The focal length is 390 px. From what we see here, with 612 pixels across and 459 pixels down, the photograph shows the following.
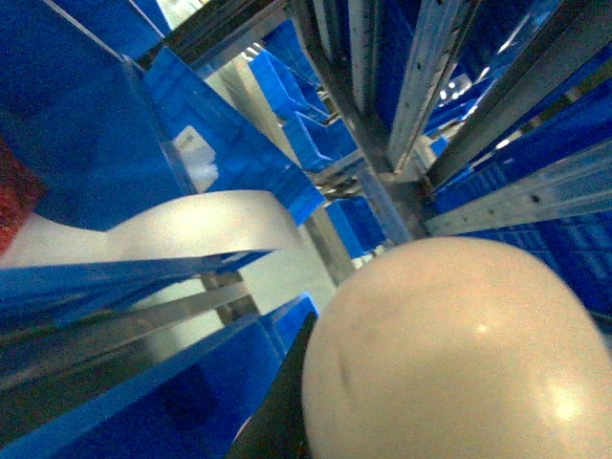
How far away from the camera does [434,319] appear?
0.072 m

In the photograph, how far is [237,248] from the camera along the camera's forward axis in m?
0.517

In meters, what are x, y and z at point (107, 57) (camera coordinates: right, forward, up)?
(-0.297, 0.542, 0.255)

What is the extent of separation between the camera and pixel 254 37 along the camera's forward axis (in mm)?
843

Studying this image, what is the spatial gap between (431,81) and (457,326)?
1.566 feet

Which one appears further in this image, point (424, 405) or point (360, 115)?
point (360, 115)

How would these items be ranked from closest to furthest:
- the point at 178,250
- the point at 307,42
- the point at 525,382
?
1. the point at 525,382
2. the point at 178,250
3. the point at 307,42

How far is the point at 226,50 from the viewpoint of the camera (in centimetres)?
83.6

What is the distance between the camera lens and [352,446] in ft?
0.228

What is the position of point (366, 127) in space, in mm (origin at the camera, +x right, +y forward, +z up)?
(131, 1007, 286)

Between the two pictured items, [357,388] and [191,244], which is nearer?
[357,388]

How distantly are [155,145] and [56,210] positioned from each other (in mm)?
166

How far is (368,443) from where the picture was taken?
0.068 meters

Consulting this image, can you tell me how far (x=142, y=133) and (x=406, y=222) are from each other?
0.654 meters

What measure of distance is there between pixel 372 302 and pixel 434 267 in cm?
1.5

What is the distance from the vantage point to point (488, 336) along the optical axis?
0.068 m

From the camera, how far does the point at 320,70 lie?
106.5cm
